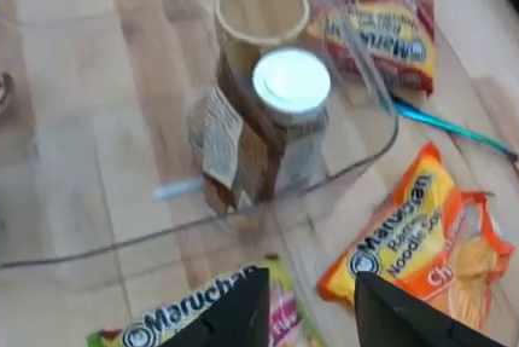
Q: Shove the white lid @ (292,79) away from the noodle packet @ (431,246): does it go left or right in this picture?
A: Left
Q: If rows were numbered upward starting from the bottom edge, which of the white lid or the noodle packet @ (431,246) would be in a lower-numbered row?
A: The noodle packet
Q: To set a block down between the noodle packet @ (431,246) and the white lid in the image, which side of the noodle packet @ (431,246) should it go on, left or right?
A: Left
